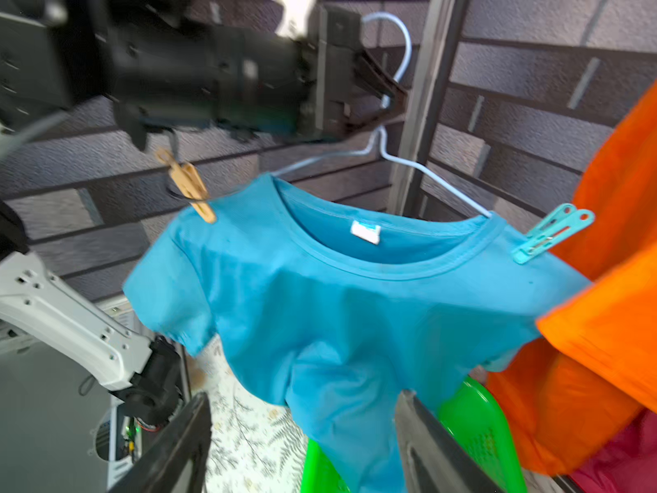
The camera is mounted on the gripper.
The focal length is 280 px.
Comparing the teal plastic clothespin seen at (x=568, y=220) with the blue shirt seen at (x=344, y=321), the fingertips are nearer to the blue shirt.
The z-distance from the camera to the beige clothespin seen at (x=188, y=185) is 10.2 in.
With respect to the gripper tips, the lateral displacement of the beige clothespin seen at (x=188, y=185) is 4.2 in to the left.
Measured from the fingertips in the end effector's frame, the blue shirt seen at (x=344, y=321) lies 1.7 in to the right, 4.0 in down and 6.3 in forward.
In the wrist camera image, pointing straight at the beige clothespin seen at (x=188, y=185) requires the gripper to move up.
